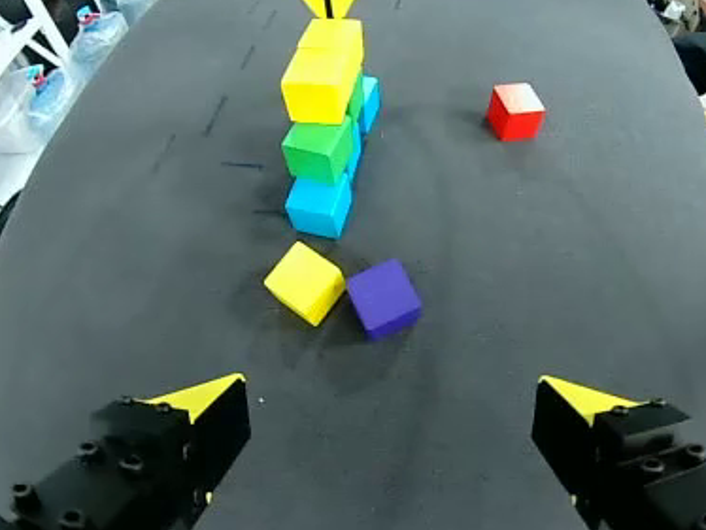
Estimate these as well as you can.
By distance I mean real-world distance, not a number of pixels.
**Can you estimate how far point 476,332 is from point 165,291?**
7.8 inches

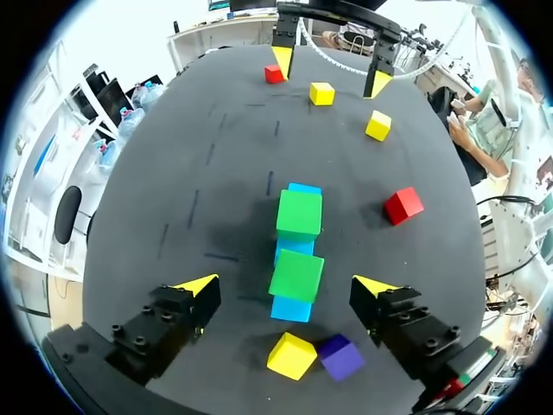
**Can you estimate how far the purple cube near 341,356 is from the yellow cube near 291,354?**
1.7 inches

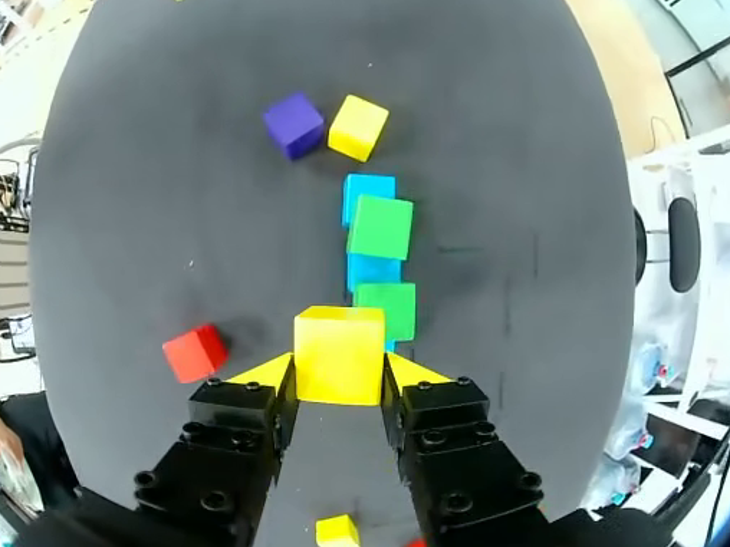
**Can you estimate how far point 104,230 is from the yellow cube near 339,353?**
9.0 inches

